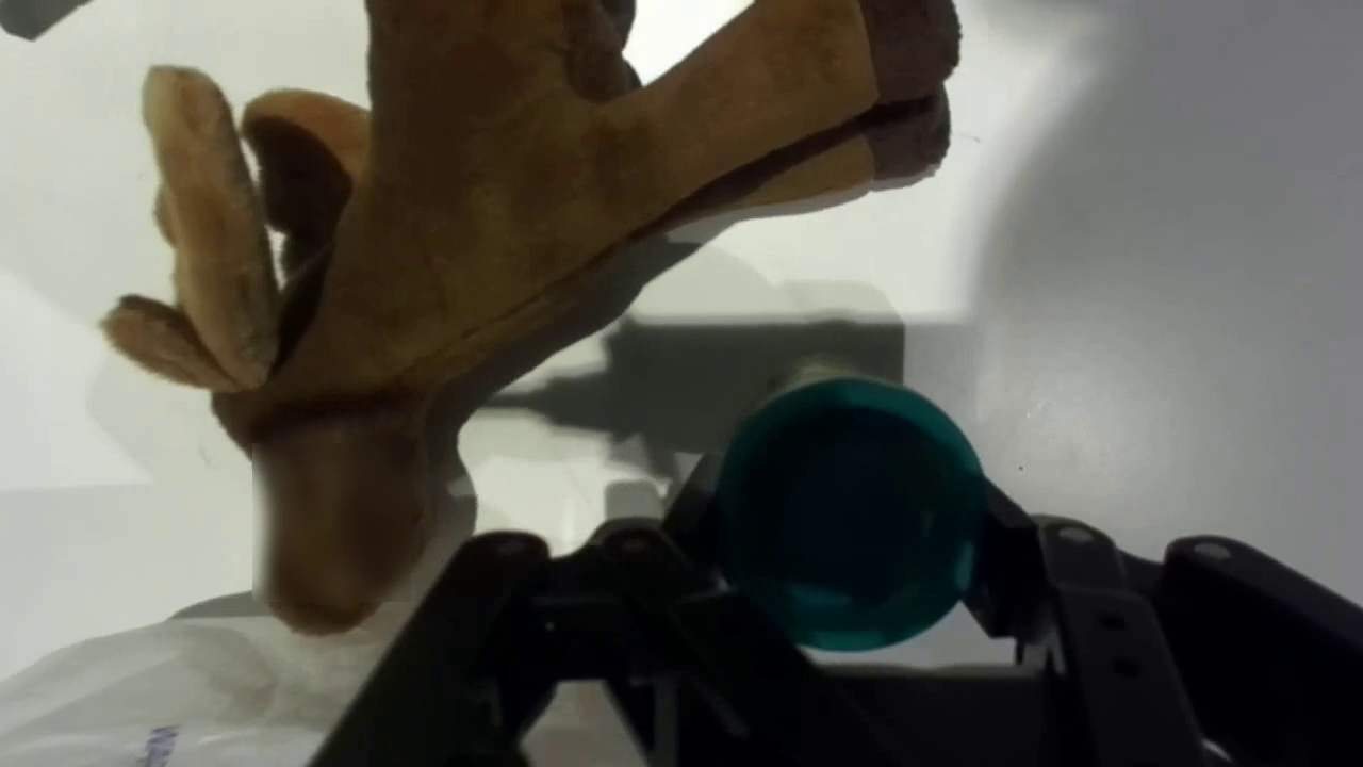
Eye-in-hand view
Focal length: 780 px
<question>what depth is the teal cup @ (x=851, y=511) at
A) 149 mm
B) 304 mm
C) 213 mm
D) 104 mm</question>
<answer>A</answer>
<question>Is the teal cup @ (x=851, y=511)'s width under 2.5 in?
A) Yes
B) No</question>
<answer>A</answer>
